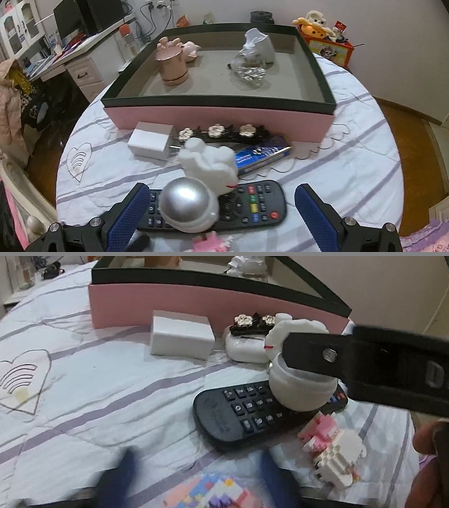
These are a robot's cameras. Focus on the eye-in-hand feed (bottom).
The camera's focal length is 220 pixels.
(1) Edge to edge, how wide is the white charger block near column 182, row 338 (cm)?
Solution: ~5.0 centimetres
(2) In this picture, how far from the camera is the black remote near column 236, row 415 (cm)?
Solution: ~13.5 centimetres
